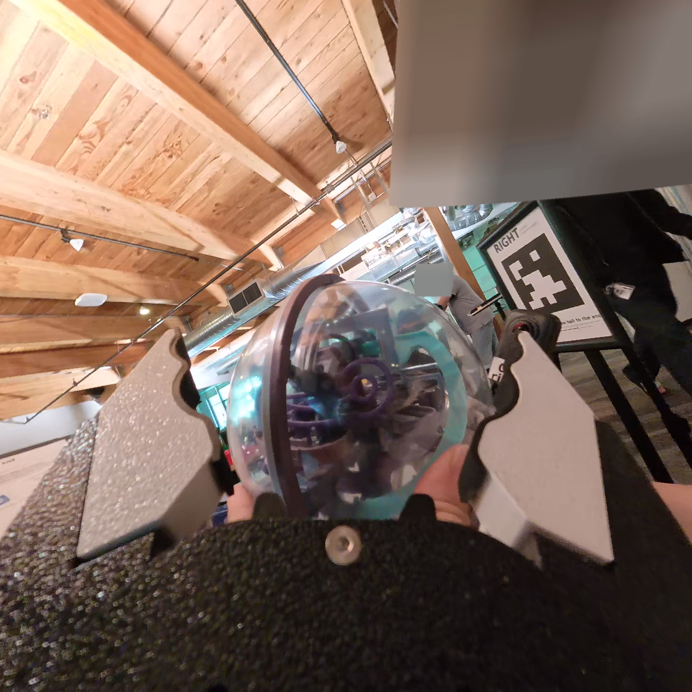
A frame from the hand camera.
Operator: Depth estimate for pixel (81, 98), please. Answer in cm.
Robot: 194 centimetres
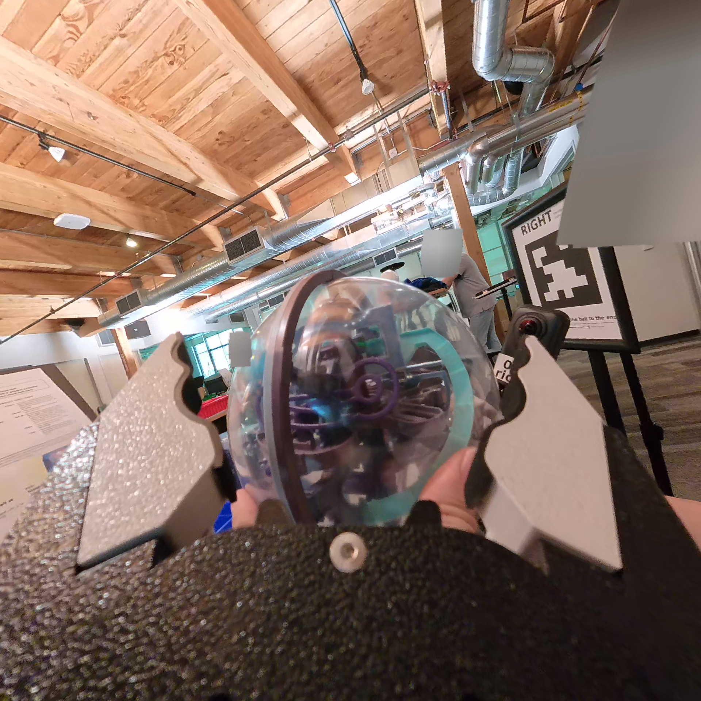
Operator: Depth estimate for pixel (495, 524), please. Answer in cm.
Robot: 7 centimetres
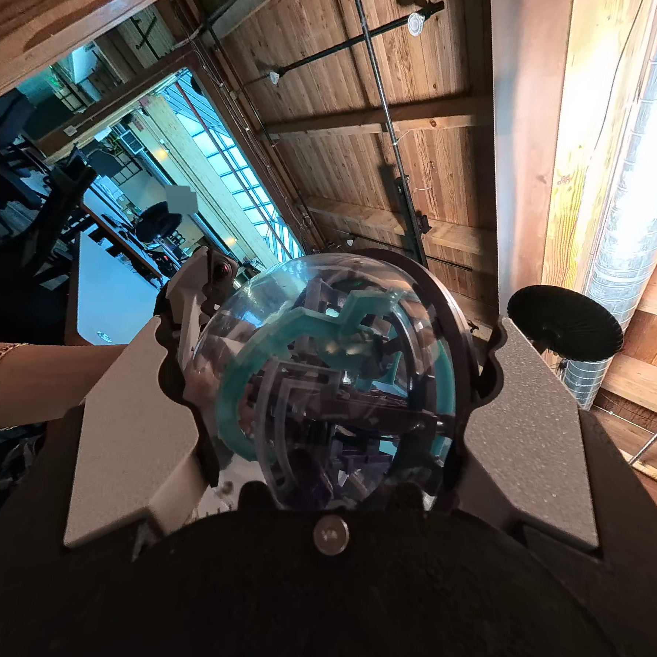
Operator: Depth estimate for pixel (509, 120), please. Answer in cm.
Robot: 155 centimetres
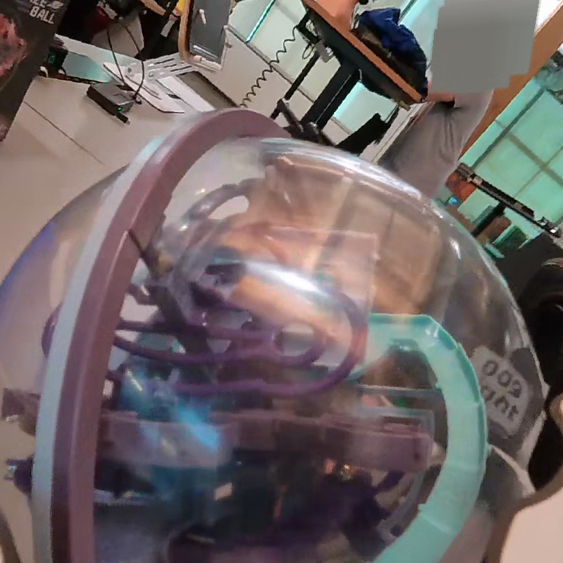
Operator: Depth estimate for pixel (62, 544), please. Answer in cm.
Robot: 9 centimetres
